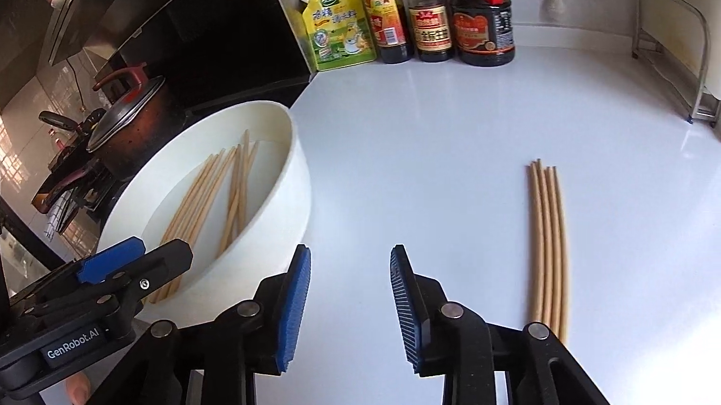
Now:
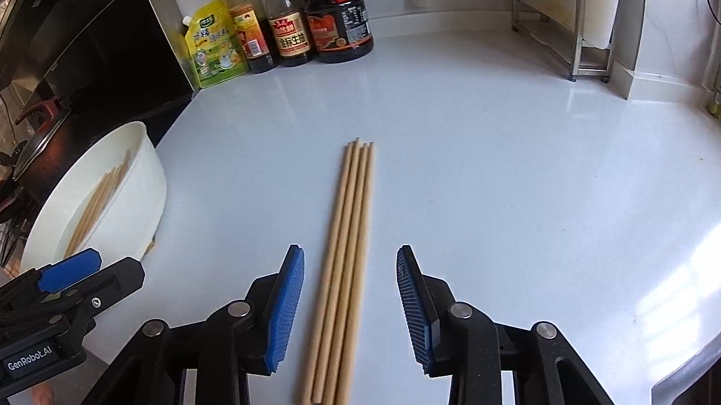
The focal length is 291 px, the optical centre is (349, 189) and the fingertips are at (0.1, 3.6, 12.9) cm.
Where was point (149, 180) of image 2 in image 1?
[302, 172]
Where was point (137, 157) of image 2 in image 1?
[289, 143]
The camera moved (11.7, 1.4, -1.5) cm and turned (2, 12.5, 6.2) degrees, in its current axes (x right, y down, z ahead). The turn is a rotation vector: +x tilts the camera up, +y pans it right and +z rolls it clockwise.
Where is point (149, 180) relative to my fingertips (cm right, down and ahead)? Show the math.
Same point in image 1: (302, 172)
Lens distortion: too large to triangulate
Depth by eye ~ 25.9 cm
Right of the camera ~ -21.5 cm
Down from the camera ~ -0.9 cm
From the fingertips = (right, down, depth) - fingertips = (-21.5, -0.9, 25.9) - (0.1, 3.6, 12.9) = (-21.6, -4.5, 13.0) cm
Between the fingers? no
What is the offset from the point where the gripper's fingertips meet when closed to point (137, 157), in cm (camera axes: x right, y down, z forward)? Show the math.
Same point in image 1: (289, 143)
Lens distortion: too large to triangulate
Depth by eye ~ 23.7 cm
Right of the camera ~ -21.7 cm
Down from the camera ~ -3.2 cm
From the fingertips = (right, down, depth) - fingertips = (-21.7, -3.2, 23.7) - (0.1, 3.6, 12.9) = (-21.8, -6.8, 10.8) cm
Between the fingers? no
